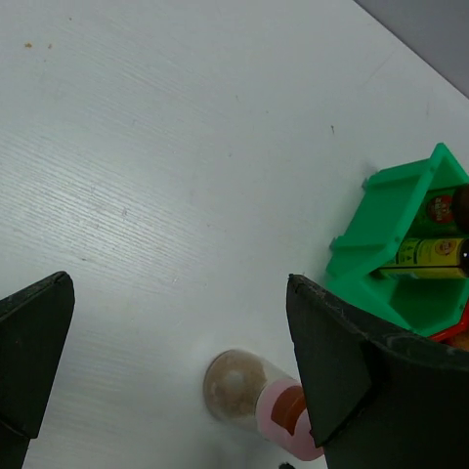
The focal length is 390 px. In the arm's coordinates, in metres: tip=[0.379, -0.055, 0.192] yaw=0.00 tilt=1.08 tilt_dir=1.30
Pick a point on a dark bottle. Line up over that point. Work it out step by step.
Dark bottle: at (456, 258)
Spot straight below the gripper: (87, 284)
Gap right in the image ≈ 0.307 m
Gap up in the image ≈ 0.024 m
Image right, in the arm's axes = (cos(yaw), sin(yaw)) = (cos(0.00), sin(0.00)) = (1.000, 0.000)
Image up, in the arm's axes = (-sin(yaw), cos(yaw)) = (0.000, 1.000)
Move = gap right * image right + gap up * image up = 0.307 * (1.000, 0.000) + 0.024 * (0.000, 1.000) = (0.307, 0.024) m
Goal = tip + move = (0.379, -0.055) + (0.307, 0.024) = (0.686, -0.031) m
Length of the move = sqrt(0.307^2 + 0.024^2) = 0.308 m
Lined up before moving (within 0.02 m)? 0.308 >= 0.02, so no
